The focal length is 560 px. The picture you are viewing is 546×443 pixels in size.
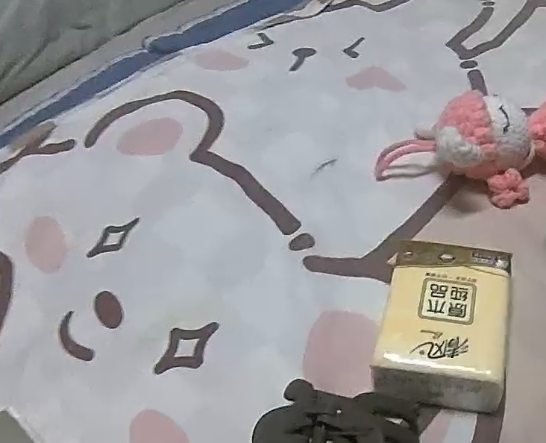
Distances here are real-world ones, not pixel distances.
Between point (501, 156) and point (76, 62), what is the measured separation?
0.469m

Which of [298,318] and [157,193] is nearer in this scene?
[298,318]

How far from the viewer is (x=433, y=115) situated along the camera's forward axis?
371 mm

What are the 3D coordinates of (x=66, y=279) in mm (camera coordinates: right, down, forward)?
(-122, 28, 312)

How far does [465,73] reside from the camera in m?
0.406

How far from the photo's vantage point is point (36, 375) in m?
0.270

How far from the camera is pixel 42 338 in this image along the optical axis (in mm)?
286

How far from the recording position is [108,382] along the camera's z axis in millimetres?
259

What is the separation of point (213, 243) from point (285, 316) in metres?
0.067

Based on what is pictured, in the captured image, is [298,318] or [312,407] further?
[298,318]

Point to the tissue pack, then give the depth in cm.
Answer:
(444, 325), 21.6 cm

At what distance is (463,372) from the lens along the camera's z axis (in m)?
0.200

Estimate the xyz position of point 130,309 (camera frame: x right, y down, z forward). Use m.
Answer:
(-0.076, 0.044, 0.287)

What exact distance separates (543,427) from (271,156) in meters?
0.232

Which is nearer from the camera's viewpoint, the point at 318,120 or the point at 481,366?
the point at 481,366

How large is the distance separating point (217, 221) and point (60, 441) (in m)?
0.147

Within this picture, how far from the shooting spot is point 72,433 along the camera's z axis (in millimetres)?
244

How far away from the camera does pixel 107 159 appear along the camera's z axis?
383 mm
